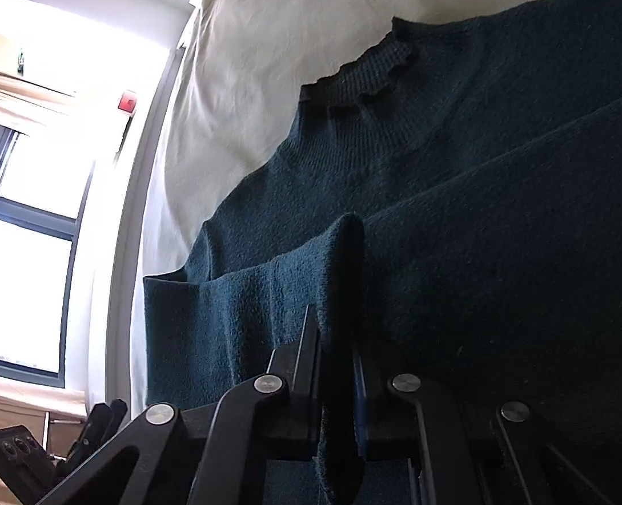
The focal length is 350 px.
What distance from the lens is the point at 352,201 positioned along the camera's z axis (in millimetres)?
205

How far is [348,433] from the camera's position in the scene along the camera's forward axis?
0.340 ft

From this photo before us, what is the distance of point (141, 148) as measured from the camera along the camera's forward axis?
151.0 cm

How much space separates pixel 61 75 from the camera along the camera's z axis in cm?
170.2

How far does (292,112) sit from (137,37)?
2.058m

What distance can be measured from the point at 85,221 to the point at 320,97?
7.484 feet

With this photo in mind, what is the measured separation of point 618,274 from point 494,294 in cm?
5.3

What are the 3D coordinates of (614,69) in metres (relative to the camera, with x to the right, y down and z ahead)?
(0.109, -0.063, 0.078)

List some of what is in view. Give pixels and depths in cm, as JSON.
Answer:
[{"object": "sweater", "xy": [545, 199], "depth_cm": 9.5}, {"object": "ribbed collar", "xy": [374, 79], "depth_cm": 20.7}]

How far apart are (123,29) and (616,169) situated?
7.681 ft

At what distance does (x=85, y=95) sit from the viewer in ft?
6.303

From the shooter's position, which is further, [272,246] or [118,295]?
[118,295]

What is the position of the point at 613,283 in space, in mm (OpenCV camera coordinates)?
(86, 12, 73)

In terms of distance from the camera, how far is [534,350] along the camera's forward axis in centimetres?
8.9

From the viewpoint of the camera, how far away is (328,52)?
269mm

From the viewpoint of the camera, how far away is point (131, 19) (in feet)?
5.270

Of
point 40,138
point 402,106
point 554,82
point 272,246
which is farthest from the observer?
point 40,138

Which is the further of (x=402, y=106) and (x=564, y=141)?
(x=402, y=106)
